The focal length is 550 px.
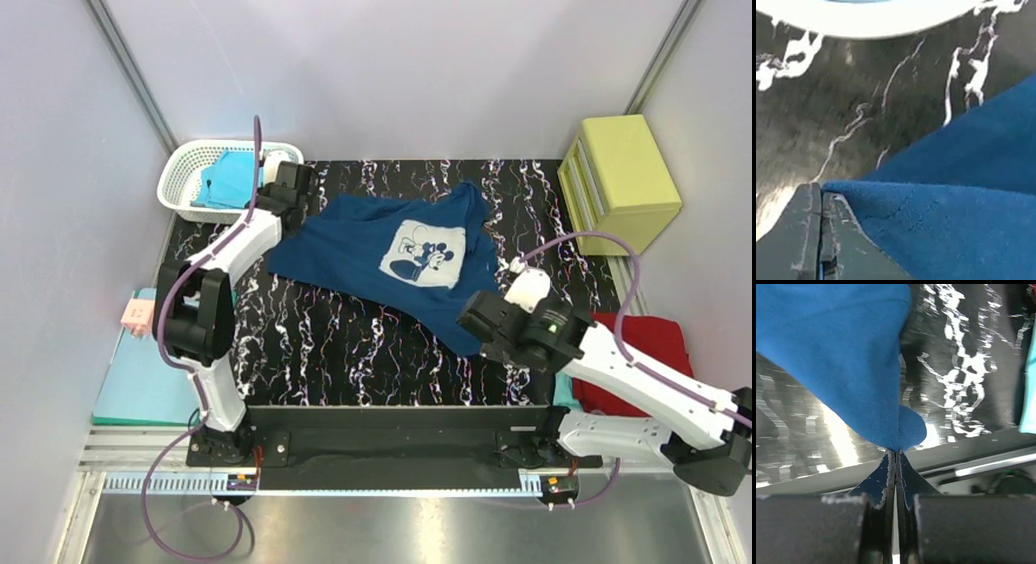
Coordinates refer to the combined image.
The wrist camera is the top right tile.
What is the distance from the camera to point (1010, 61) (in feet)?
0.912

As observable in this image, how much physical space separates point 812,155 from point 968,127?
0.261 feet

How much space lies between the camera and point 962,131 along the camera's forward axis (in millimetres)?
273

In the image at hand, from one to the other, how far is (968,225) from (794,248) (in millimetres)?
146

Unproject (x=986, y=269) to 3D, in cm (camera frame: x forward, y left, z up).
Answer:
(23.9, -3.8, -5.6)

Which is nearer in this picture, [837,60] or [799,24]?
[799,24]

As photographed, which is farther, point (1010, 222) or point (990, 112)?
point (990, 112)

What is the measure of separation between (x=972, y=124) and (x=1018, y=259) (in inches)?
2.71

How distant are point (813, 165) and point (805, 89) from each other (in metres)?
0.039

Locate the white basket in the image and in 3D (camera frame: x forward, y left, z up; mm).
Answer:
(843, 6), at (195, 19, 48)

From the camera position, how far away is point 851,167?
0.909ft

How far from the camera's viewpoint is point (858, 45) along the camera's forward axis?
0.281 metres

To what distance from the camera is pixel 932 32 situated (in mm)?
280

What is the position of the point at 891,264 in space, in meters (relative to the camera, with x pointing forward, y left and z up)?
(0.093, 0.001, -0.021)

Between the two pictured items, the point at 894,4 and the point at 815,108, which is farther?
the point at 815,108

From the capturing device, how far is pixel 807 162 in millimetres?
278

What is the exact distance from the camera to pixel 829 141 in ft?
0.912

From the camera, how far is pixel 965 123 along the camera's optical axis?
0.273 metres
